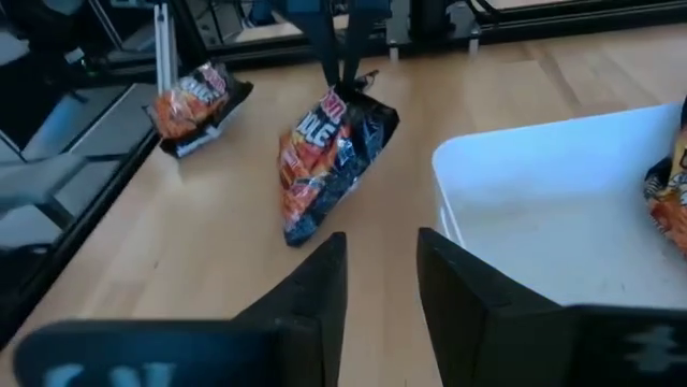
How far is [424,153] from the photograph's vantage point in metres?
0.337

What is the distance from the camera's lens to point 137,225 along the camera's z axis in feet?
1.069

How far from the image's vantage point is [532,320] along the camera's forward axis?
4.9cm

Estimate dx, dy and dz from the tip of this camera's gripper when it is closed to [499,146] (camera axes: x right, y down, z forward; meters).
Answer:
(0.089, -0.047, 0.113)

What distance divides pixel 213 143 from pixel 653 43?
0.533 meters

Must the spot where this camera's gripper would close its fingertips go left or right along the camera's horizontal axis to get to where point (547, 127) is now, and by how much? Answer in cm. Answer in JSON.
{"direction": "right", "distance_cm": 11.7}

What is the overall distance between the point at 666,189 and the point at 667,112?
4.9 cm

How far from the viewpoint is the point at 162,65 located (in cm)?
47.7

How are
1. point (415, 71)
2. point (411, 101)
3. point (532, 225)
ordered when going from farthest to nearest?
1. point (415, 71)
2. point (411, 101)
3. point (532, 225)

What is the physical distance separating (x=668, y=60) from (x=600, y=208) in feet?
0.860

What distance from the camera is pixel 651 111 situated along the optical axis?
0.705 feet

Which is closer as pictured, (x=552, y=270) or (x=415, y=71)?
(x=552, y=270)

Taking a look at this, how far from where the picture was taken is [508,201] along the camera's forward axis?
0.258 m

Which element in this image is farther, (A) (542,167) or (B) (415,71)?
(B) (415,71)

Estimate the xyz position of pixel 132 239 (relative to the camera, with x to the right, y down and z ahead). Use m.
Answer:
(-0.189, 0.042, 0.314)

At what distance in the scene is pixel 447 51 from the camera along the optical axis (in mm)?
480

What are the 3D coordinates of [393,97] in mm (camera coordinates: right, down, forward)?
(61, -112, 416)

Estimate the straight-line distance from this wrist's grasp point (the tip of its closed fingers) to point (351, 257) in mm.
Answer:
157

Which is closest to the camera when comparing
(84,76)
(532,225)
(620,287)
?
(620,287)

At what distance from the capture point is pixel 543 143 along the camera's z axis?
0.224m

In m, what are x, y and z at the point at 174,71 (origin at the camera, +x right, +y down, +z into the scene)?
(-0.234, -0.168, 0.487)

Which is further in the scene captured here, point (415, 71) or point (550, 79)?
point (415, 71)

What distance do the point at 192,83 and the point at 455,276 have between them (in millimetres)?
417

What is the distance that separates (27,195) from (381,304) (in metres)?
0.498

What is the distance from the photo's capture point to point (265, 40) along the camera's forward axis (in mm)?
551

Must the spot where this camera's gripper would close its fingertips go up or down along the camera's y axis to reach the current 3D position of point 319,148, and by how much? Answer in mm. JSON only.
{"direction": "up", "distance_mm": 50}

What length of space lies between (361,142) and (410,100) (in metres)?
0.181
